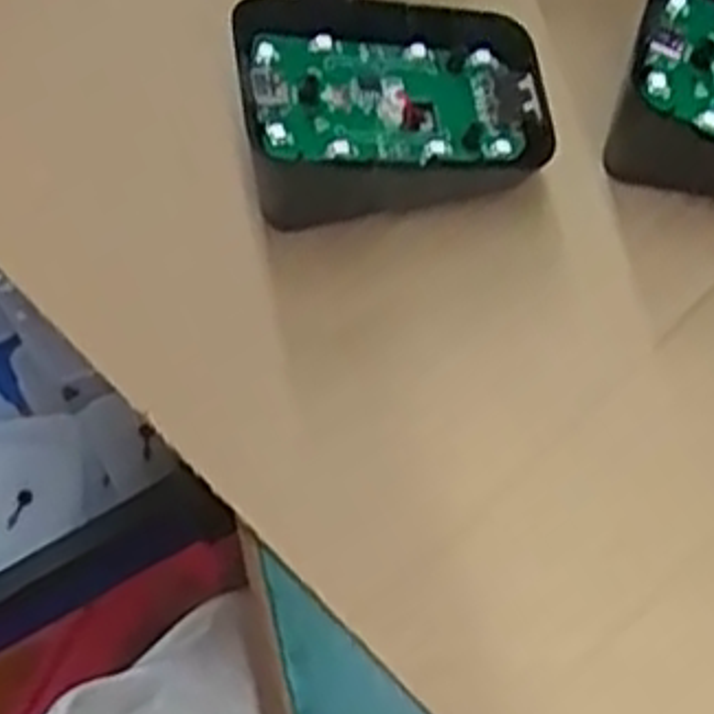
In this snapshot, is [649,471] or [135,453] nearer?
[649,471]

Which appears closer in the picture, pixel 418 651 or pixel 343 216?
pixel 418 651

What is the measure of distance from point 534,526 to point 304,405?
0.059 meters

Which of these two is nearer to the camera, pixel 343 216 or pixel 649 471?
pixel 649 471

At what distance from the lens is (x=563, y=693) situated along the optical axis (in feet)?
0.823

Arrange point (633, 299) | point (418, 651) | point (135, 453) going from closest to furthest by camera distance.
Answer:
point (418, 651), point (633, 299), point (135, 453)

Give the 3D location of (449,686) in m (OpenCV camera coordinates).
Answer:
(0.019, 0.069, 0.253)

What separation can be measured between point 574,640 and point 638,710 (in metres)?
0.019

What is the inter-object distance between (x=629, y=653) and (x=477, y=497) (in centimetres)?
4.7

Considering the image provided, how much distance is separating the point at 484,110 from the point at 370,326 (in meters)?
0.055

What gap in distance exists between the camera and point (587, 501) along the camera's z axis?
0.873ft

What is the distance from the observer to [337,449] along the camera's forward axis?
27.7 cm

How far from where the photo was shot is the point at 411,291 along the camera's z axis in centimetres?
29.1

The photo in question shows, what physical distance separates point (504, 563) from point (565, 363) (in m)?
0.048

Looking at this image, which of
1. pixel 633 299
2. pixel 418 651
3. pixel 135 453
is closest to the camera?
pixel 418 651

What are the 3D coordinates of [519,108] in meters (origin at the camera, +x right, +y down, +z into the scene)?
(0.037, -0.056, 0.284)

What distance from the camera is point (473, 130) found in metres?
0.278

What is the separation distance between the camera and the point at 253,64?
0.273 m

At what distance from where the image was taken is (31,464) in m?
0.540

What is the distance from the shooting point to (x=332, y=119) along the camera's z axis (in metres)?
0.273

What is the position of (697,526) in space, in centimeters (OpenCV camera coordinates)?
(7.3, 3.6, 26.2)

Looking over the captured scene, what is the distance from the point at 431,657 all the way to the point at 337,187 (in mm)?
109

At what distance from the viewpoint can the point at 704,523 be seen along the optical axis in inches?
10.33
